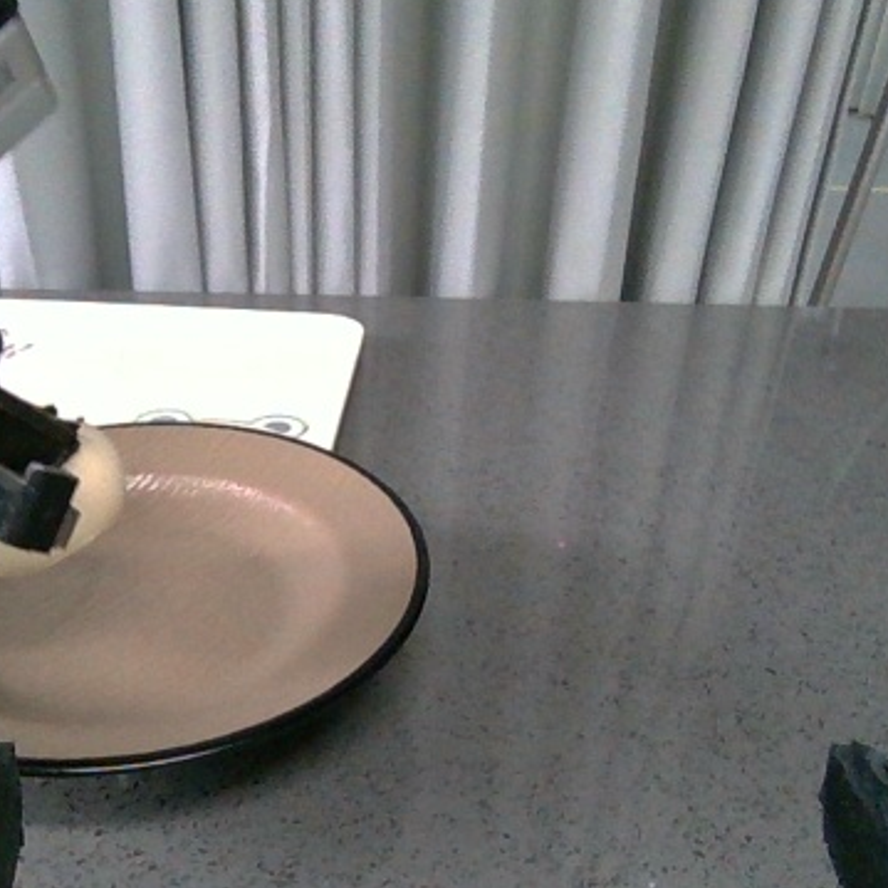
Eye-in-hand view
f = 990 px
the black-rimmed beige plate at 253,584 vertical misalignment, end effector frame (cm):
13.8 down
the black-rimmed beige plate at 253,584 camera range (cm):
39.0
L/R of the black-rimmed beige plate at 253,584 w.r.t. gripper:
left
